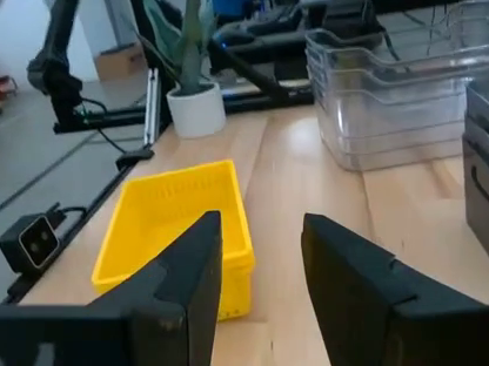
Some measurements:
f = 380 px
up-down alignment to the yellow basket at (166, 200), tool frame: Down by 5.0 in.
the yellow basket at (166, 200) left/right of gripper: Left.
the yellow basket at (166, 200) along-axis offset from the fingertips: 10.6 in.
